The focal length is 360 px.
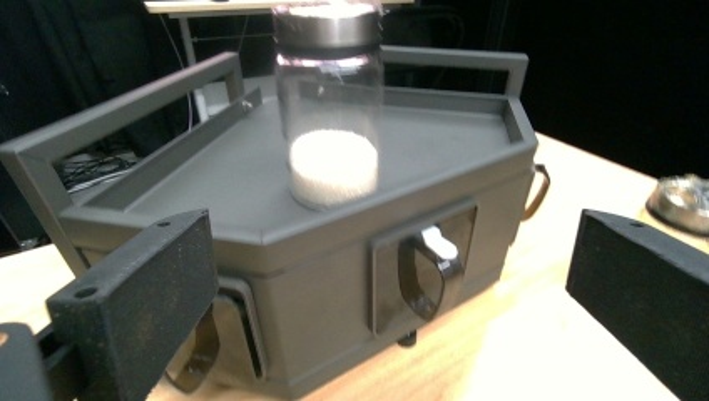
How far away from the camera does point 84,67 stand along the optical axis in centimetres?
182.5

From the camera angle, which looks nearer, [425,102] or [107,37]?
[425,102]

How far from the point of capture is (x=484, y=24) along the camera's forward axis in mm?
1391

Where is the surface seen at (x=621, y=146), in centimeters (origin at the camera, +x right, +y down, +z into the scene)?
(85.1, -17.6, 114.9)

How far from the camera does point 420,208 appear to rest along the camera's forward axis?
18.7 centimetres

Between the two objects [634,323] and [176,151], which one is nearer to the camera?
[634,323]

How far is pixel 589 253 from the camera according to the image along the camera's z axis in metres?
0.088

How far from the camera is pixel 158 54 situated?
6.355 feet

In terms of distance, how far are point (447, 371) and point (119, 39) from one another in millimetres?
2234

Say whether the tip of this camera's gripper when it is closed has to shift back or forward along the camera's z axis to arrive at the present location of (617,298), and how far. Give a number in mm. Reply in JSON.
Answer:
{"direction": "back", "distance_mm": 33}

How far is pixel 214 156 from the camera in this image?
0.283 meters

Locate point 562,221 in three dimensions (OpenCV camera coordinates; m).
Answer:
(0.213, 0.021, 0.369)

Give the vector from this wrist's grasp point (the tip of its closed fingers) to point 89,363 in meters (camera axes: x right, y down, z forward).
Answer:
(-0.052, 0.019, -0.056)

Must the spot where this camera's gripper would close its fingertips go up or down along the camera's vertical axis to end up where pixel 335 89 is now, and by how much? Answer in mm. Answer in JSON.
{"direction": "up", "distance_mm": 67}

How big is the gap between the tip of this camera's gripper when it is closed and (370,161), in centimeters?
11.7

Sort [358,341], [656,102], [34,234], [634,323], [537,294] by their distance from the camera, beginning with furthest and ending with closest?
[34,234] → [656,102] → [537,294] → [358,341] → [634,323]

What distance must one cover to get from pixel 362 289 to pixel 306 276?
1.55 inches

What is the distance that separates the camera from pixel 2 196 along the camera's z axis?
3.964ft

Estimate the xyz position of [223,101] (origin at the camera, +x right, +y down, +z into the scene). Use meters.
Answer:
(-0.704, -0.538, 1.944)

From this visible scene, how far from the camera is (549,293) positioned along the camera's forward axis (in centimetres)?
29.0

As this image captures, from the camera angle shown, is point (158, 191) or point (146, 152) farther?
point (146, 152)

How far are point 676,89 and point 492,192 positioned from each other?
45.33 inches

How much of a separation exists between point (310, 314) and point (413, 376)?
99 mm

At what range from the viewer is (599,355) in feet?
0.803

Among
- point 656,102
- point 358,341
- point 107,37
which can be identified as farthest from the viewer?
point 107,37

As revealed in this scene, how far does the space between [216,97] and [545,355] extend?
1.997 meters

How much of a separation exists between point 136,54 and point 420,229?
2214 millimetres
